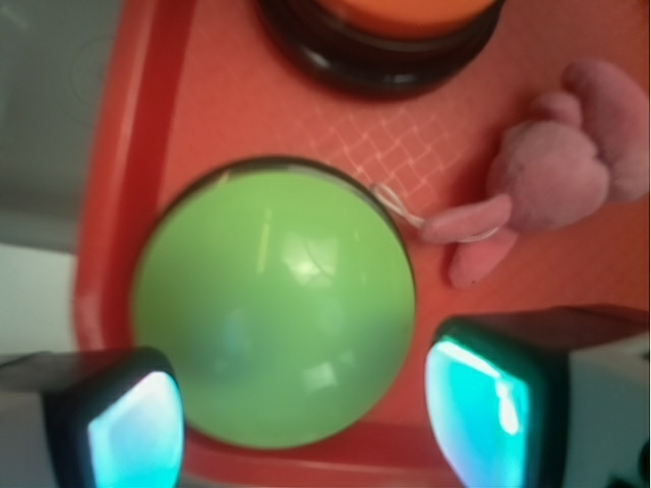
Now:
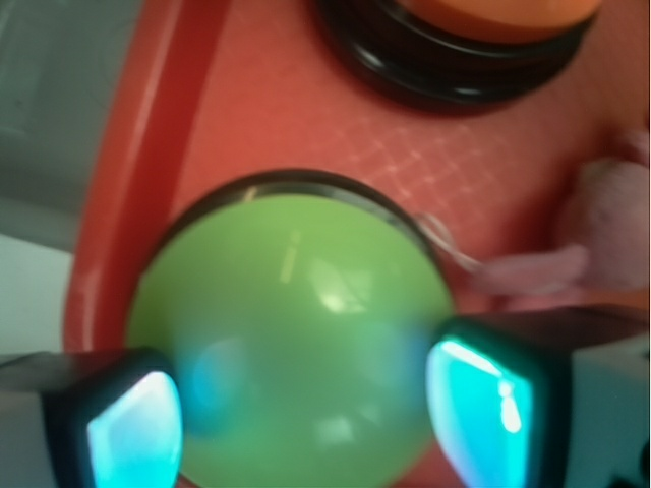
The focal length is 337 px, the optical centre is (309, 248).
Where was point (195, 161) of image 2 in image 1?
[175, 159]
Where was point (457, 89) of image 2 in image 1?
[393, 79]
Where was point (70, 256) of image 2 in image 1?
[71, 257]
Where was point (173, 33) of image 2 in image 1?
[146, 49]
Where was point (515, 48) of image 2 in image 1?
[433, 38]
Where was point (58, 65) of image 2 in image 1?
[38, 86]
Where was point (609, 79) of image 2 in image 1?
[525, 55]
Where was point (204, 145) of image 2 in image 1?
[182, 145]
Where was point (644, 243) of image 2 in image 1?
[556, 184]
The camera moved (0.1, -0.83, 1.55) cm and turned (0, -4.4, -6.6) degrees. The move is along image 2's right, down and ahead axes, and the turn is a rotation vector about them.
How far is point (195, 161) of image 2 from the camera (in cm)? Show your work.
Match in image 1: (175, 159)
Lens distortion: small
Without the rotation = (175, 159) rotated by (0, 4.4, 6.6) degrees = (215, 148)
Parallax in x = 215 − 195 = 20 px
Pixels from centre = 215 − 309 = -94 px
Depth = (focal length × move right − pixels from centre × move ahead) / parallax = (337 × 0.1 − (-94) × 1.55) / 20 = (33.7 − (-145.7)) / 20 = 179.4 / 20 = 9.0 cm
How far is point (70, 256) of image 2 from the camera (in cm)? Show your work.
Match in image 1: (71, 257)
Lens distortion: too large to triangulate
Depth ≈ 10.1 cm
